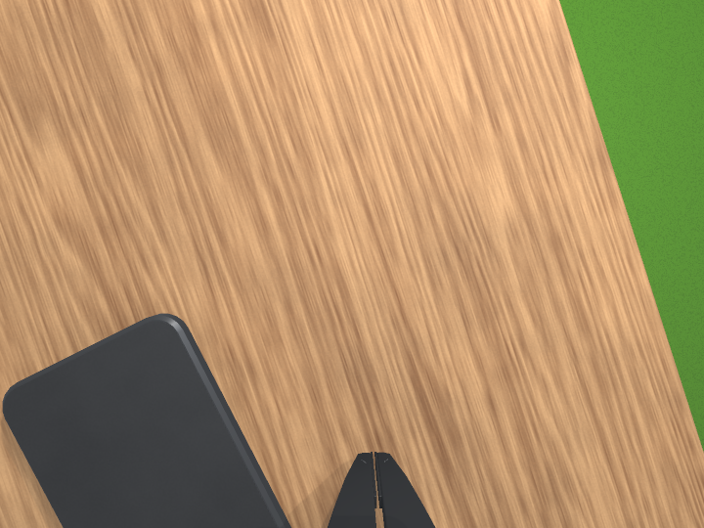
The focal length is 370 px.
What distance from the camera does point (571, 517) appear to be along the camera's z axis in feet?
0.513

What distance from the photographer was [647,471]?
0.157 metres

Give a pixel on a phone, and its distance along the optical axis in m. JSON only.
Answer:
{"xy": [139, 437], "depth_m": 0.142}

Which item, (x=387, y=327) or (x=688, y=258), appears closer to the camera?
(x=387, y=327)

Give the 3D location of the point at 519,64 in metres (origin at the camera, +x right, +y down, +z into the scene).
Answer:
(0.070, -0.084, 0.154)

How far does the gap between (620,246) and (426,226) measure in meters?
0.083

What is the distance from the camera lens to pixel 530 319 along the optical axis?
0.155 metres

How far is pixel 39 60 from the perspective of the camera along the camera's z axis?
0.148 metres

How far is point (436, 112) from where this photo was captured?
0.501ft

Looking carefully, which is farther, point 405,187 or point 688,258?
point 688,258

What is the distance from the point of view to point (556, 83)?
0.506 ft

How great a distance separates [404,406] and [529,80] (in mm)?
146

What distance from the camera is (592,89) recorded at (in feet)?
2.986

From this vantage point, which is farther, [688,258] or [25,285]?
[688,258]

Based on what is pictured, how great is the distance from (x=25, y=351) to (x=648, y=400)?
0.261 metres

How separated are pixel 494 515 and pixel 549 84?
184 mm

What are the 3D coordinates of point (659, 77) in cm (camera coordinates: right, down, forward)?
(76.8, -46.5, 91.5)

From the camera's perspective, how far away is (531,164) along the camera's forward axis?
0.154 metres
